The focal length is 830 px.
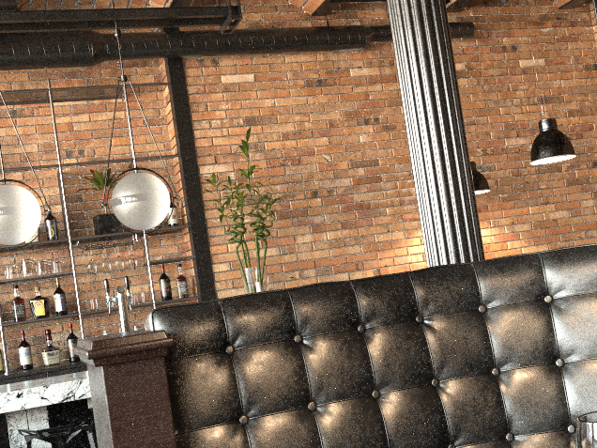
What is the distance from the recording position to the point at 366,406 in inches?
82.8

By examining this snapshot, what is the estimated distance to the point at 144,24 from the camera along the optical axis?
5.12 meters

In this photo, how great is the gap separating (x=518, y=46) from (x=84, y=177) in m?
4.12

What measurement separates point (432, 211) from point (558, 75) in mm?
5614

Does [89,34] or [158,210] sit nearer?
[158,210]

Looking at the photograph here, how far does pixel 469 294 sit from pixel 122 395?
98 centimetres

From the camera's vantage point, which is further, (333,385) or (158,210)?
(158,210)

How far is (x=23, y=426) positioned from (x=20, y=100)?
125 inches

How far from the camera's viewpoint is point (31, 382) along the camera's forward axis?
468 cm

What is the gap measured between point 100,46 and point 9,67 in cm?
67

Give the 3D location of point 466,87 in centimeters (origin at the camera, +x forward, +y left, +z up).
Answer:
(756, -152, 123)

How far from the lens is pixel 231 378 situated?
203 cm

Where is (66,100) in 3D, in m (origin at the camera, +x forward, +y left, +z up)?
(6.80, 1.88, 1.00)

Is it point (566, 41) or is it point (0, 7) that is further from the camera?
point (566, 41)

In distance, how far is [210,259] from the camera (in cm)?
661

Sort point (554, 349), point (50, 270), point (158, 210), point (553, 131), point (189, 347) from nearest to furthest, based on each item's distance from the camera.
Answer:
point (189, 347) → point (554, 349) → point (158, 210) → point (553, 131) → point (50, 270)

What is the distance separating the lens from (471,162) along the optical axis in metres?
6.89

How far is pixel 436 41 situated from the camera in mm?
2861

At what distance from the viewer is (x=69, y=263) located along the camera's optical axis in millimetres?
6662

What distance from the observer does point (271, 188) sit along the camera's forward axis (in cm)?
649

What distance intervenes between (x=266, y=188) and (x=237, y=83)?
0.89 m

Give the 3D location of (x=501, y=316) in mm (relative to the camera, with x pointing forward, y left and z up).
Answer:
(2246, -552, -250)

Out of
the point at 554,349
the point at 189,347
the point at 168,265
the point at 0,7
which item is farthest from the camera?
the point at 168,265
